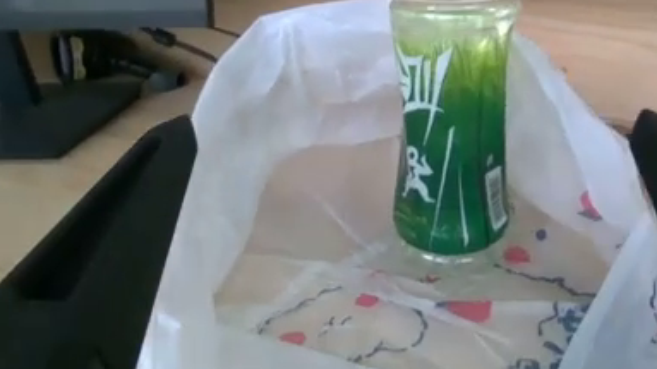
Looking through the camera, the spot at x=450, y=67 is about 276 millimeters away.
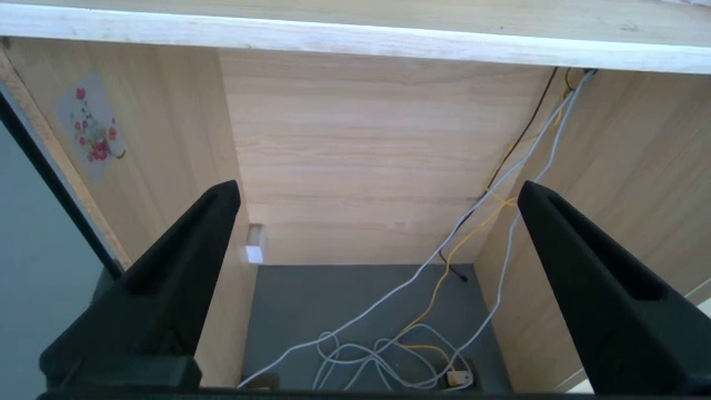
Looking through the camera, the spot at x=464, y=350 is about 1083 millimeters away.
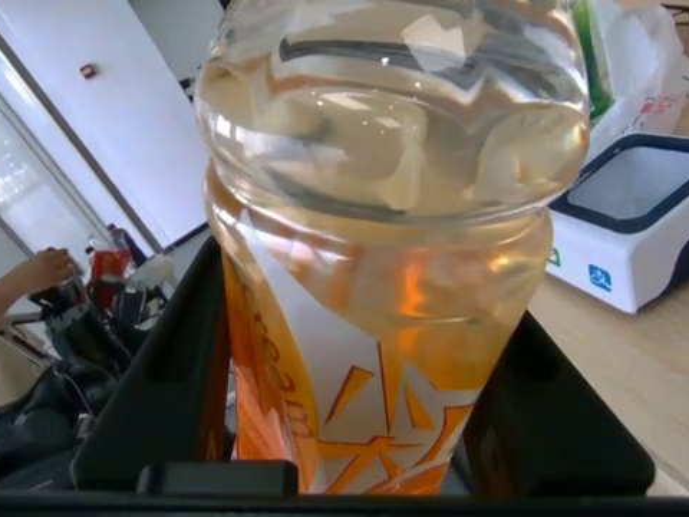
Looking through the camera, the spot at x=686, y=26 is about 638 millimeters away.
